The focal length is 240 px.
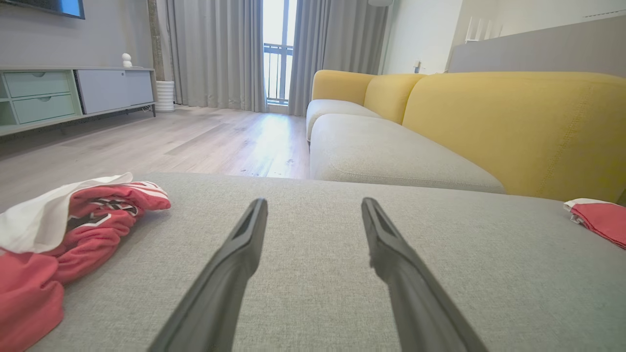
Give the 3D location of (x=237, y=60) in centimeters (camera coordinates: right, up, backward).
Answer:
(-107.3, 180.2, -339.2)

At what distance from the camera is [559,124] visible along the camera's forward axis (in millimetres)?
614

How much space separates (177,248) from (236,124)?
262.9 cm

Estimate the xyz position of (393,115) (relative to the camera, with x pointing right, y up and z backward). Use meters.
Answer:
(0.595, 0.526, -1.765)

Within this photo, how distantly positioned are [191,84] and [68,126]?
1.822 m

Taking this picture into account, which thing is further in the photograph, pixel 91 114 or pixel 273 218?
pixel 91 114

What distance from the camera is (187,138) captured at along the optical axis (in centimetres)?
200.3

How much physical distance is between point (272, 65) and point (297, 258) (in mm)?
3869

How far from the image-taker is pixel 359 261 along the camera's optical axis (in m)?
0.260

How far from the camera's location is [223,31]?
10.624 feet

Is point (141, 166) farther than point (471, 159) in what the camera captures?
Yes

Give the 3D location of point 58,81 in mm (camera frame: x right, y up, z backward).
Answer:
(-1700, 705, -1503)

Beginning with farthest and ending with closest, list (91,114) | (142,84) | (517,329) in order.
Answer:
(142,84)
(91,114)
(517,329)

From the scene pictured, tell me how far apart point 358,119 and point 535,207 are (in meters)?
1.035

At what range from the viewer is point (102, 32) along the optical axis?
2.166 metres

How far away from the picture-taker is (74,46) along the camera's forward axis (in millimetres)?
1905

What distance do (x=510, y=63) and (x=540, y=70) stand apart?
0.672 feet

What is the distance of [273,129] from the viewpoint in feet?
8.473

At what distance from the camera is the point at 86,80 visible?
169.1 centimetres

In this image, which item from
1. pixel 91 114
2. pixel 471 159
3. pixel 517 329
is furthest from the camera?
pixel 91 114

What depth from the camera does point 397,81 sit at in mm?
1818

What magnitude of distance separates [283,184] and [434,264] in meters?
0.274

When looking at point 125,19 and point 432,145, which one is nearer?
point 432,145
